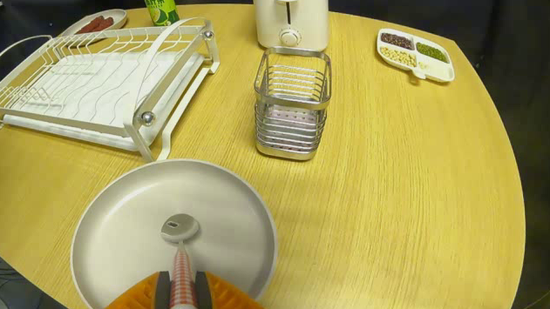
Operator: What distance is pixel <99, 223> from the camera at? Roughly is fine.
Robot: About 25 cm.
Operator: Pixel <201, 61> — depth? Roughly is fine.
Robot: About 42 cm.
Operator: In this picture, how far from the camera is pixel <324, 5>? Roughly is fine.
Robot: About 40 cm.
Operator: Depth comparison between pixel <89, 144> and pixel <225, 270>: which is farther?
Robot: Pixel <89, 144>.
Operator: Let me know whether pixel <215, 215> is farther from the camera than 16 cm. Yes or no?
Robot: Yes.
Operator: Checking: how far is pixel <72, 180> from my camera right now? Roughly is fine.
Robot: About 30 cm.
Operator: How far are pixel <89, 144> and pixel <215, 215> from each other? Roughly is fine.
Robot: About 23 cm.
